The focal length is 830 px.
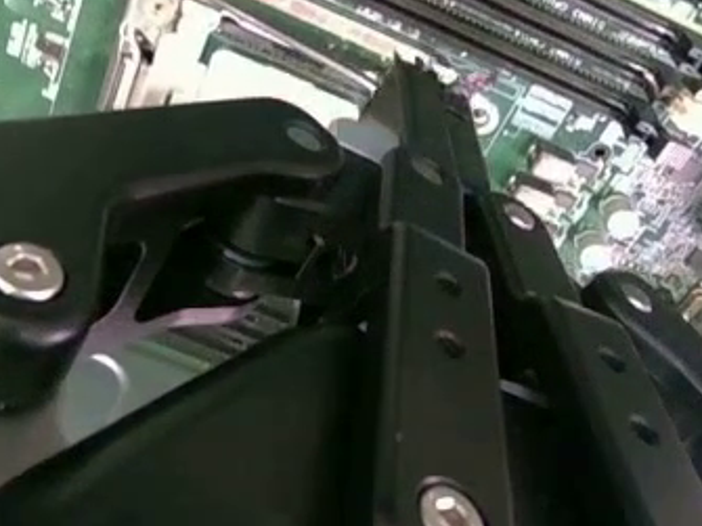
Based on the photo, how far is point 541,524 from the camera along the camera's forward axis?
7.9 cm

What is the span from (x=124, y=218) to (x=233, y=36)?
0.115 m

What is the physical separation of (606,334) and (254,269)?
4.5 cm

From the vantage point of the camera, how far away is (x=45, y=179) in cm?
8.2

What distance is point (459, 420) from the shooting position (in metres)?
0.075

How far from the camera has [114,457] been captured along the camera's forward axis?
0.066m

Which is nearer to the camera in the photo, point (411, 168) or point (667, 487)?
point (667, 487)

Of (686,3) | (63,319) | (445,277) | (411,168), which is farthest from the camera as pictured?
(686,3)

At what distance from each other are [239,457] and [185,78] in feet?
0.473

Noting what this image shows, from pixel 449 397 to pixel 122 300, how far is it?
41 mm

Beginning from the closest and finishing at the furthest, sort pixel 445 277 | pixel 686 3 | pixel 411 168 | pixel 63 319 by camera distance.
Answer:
pixel 63 319, pixel 445 277, pixel 411 168, pixel 686 3

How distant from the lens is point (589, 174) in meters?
0.211

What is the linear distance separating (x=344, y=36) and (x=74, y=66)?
70mm

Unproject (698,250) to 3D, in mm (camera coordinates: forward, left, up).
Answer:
(222, -93, 4)

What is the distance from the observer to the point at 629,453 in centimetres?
8.0

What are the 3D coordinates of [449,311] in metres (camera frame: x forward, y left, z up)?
(0.088, -0.010, -0.005)

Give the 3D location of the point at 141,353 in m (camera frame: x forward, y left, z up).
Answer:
(0.263, 0.065, -0.028)

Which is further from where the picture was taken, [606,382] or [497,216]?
[497,216]

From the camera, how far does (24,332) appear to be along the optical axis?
6.8 centimetres

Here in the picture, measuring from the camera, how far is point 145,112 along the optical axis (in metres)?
0.099

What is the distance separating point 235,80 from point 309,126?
8.9cm

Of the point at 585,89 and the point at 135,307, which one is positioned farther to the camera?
the point at 585,89

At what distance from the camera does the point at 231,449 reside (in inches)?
2.80
